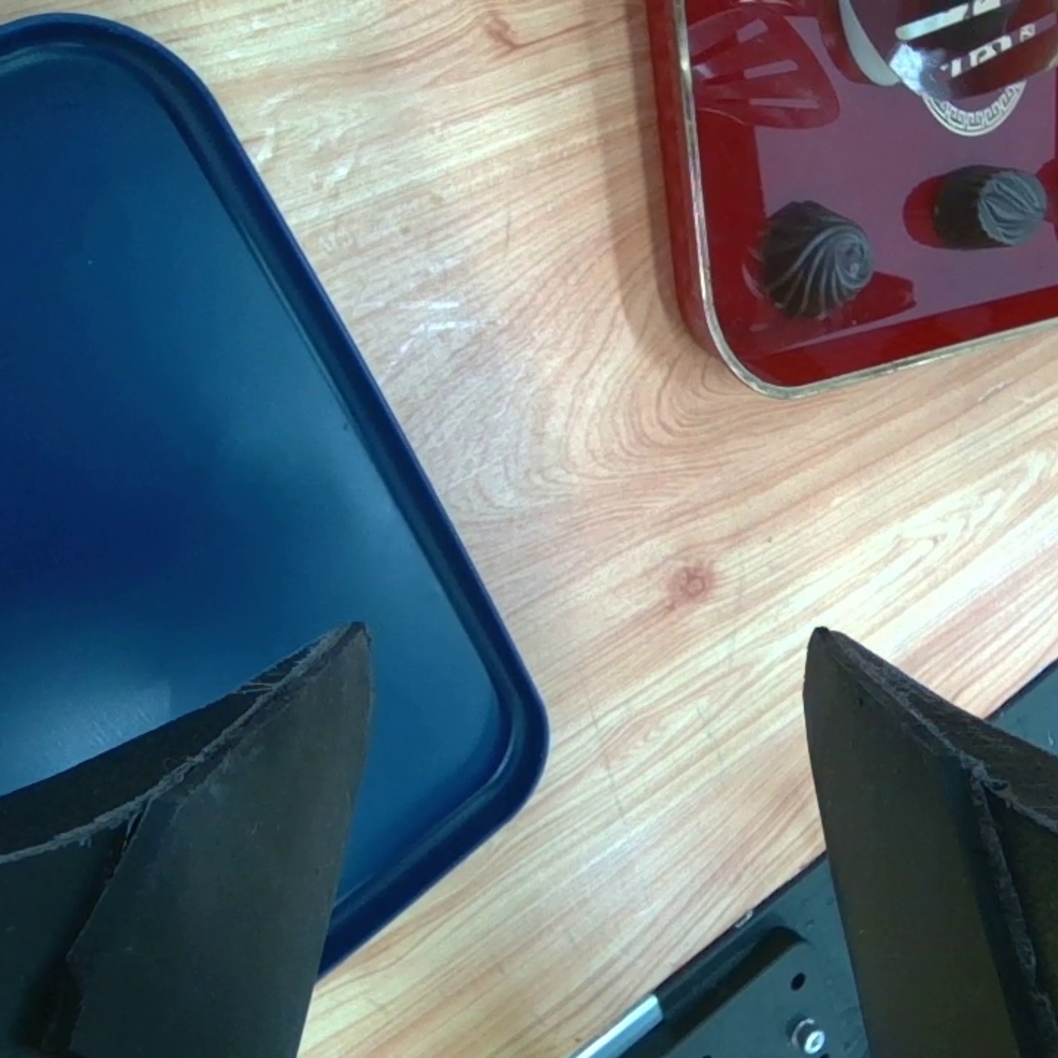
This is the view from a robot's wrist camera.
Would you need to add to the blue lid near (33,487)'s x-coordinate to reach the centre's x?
yes

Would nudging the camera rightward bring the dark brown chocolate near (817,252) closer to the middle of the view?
yes

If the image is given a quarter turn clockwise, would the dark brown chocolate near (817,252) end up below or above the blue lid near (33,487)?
below

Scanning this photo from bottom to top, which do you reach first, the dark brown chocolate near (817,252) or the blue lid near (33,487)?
the blue lid

